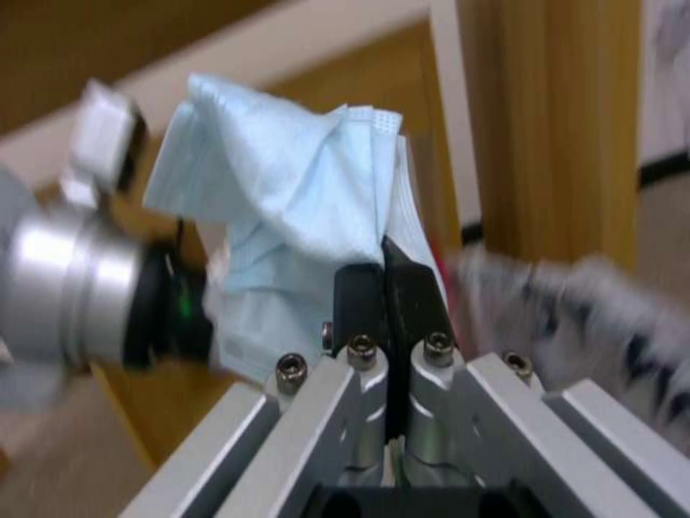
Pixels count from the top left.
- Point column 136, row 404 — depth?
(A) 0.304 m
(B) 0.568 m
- (B) 0.568 m
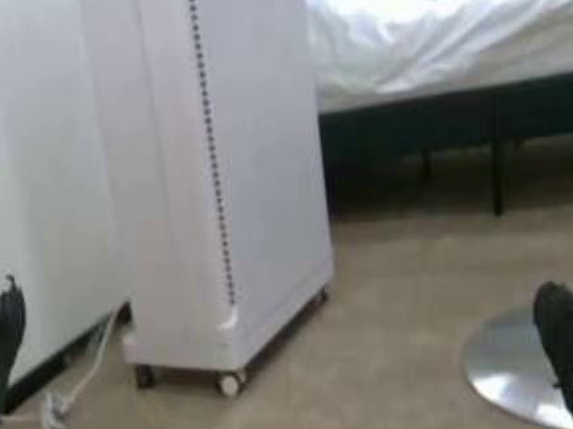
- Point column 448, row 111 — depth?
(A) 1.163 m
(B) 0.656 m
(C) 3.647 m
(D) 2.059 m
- (D) 2.059 m
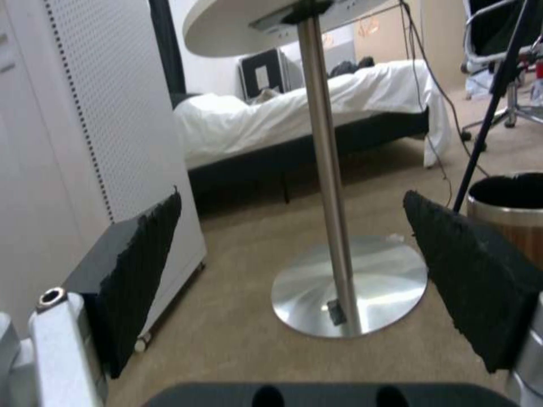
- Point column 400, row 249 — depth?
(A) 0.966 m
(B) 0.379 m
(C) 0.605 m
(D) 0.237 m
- (A) 0.966 m
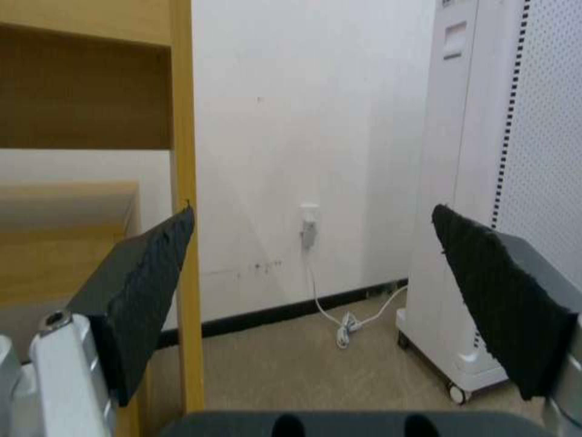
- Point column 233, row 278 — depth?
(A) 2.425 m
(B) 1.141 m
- (B) 1.141 m
